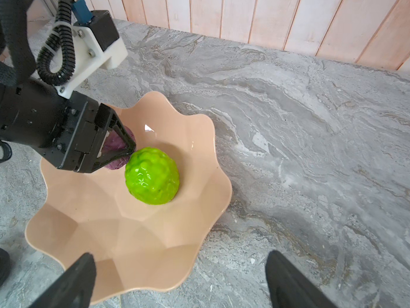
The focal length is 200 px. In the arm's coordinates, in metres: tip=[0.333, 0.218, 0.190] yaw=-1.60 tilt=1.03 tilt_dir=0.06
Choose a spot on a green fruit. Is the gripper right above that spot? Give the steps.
Green fruit: pixel (152, 175)
Spot straight below the gripper: (193, 272)
Gap right in the picture ≈ -0.045 m
Gap up in the picture ≈ 0.094 m
Picture right, in the arm's axes = (cos(yaw), sin(yaw)) = (cos(-1.60), sin(-1.60)) = (-0.029, -1.000)
Picture up, in the arm's axes = (-sin(yaw), cos(yaw)) = (1.000, -0.029)
Move = gap right * picture right + gap up * picture up = -0.045 * (-0.029, -1.000) + 0.094 * (1.000, -0.029) = (0.095, 0.042) m
Target = tip + move = (0.333, 0.218) + (0.095, 0.042) = (0.428, 0.260) m
Length of the move = sqrt(0.095^2 + 0.042^2) = 0.104 m
Lined up (within 0.02 m)? 0.104 >= 0.02, so no
